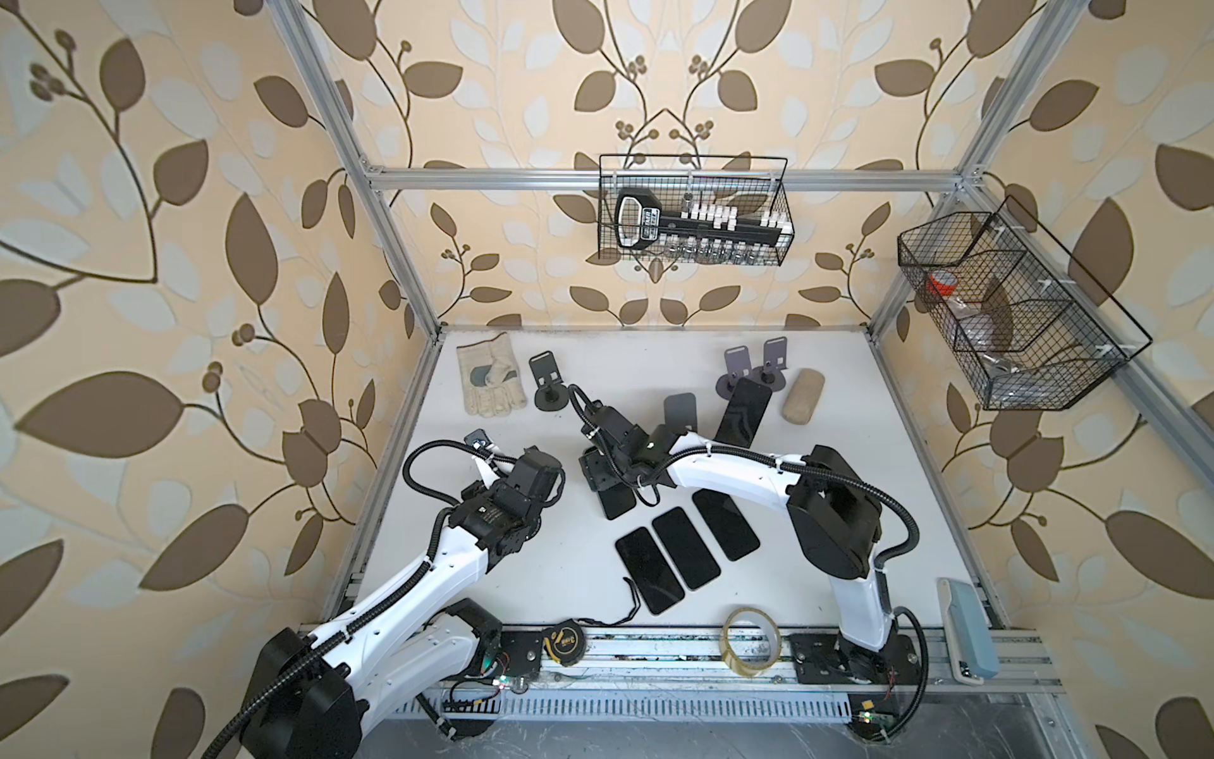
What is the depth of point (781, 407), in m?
1.065
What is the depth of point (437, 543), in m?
0.529
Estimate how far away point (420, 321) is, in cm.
121.8
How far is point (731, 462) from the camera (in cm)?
57.6
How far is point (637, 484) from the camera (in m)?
0.646
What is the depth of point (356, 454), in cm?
95.5
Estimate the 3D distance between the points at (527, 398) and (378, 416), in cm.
32.1
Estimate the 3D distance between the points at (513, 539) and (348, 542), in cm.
54.9
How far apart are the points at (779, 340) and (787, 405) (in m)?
0.146
